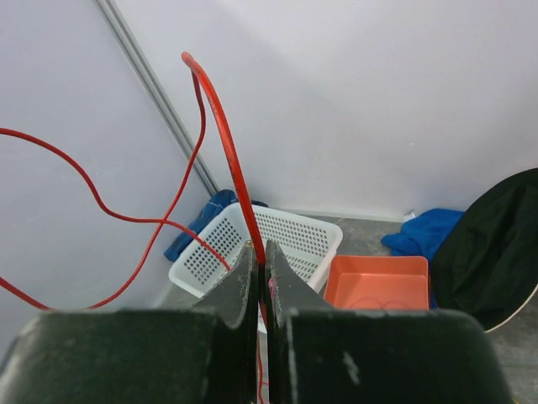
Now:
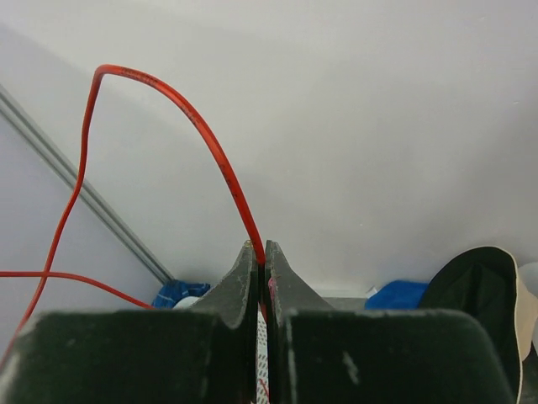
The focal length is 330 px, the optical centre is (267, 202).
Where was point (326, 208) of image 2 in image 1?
[380, 123]
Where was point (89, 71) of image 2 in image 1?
out of view
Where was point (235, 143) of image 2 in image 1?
[305, 48]
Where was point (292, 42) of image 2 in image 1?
out of view
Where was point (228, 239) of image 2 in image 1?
[280, 153]
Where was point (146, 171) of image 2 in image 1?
[216, 76]
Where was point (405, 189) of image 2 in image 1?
[462, 105]
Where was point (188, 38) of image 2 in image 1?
out of view
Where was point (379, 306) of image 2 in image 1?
[415, 227]
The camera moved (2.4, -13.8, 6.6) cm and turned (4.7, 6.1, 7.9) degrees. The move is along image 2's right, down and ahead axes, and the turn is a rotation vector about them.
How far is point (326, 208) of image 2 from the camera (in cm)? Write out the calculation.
In image 1: (380, 123)
Lens distortion: small
Without the rotation = (380, 123) rotated by (-4.7, -6.1, -7.9) degrees = (331, 141)
Disparity in y = 141 − 208 = -67 px
Pixels from centre = 141 − 202 = -61 px
Depth = (focal length × move down − pixels from centre × move ahead) ÷ disparity = (330 × (-13.8) − (-61) × 6.6) ÷ (-67) = (-4554 − (-402.6)) ÷ (-67) = -4151.4 ÷ (-67) = 62.0 cm
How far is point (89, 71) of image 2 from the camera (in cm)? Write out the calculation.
In image 1: out of view, so can't triangulate
Depth by eye ≈ 56.0 cm
